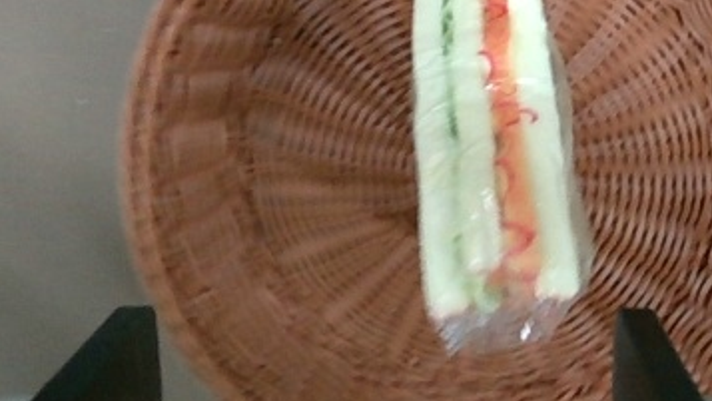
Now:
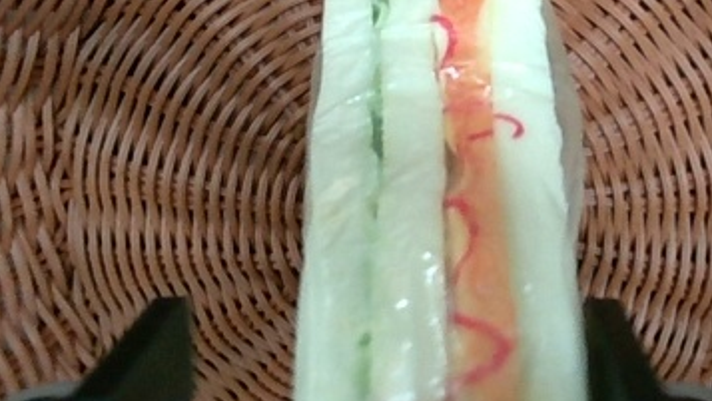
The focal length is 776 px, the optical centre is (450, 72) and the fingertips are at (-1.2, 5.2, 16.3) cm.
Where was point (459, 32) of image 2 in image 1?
[496, 61]
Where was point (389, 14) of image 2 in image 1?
[454, 51]
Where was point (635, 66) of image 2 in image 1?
[621, 59]
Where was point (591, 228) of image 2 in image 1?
[600, 170]
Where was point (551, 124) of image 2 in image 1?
[553, 113]
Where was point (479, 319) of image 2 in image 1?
[516, 222]
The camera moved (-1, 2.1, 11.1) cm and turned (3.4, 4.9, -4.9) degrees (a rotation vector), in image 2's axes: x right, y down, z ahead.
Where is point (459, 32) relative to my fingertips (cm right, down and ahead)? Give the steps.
Match in image 1: (496, 61)
Lens distortion: small
Without the rotation = (496, 61) rotated by (-3.4, -4.9, 4.9) degrees = (428, 108)
Shift in y = 108 − 32 = 76 px
Pixels from centre = 108 − 72 = 36 px
Depth = (focal length × move down − pixels from centre × move ahead) / shift = (776 × 2.1 − 36 × 11.1) / 76 = (1629.6 − 399.6) / 76 = 1230 / 76 = 16.2 cm
Right of the camera = (x − centre x) × depth / focal length = (459 − 450) × 16.2 / 776 = 0.2 cm
Down from the camera = (y − centre y) × depth / focal length = (32 − 72) × 16.2 / 776 = -0.8 cm
From the fingertips = (right, down, depth) − fingertips = (0.2, -0.8, 16.2) − (-1.2, 5.2, 16.3) = (1.4, -6.0, -0.1) cm
If I closed now, would that point be between the fingertips? no
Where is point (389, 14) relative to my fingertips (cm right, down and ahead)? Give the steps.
Match in image 1: (454, 51)
Lens distortion: small
Without the rotation = (454, 51) rotated by (-3.4, -4.9, 4.9) degrees = (387, 95)
Shift in y = 95 − 14 = 81 px
Pixels from centre = 95 − 72 = 23 px
Depth = (focal length × move down − pixels from centre × move ahead) / shift = (776 × 2.1 − 23 × 11.1) / 81 = (1629.6 − 255.3) / 81 = 1374.3 / 81 = 17.0 cm
Right of the camera = (x − centre x) × depth / focal length = (389 − 450) × 17.0 / 776 = -1.3 cm
Down from the camera = (y − centre y) × depth / focal length = (14 − 72) × 17.0 / 776 = -1.3 cm
From the fingertips = (right, down, depth) − fingertips = (-1.3, -1.3, 17.0) − (-1.2, 5.2, 16.3) = (-0.1, -6.5, 0.7) cm
If I closed now, would that point be between the fingertips? no
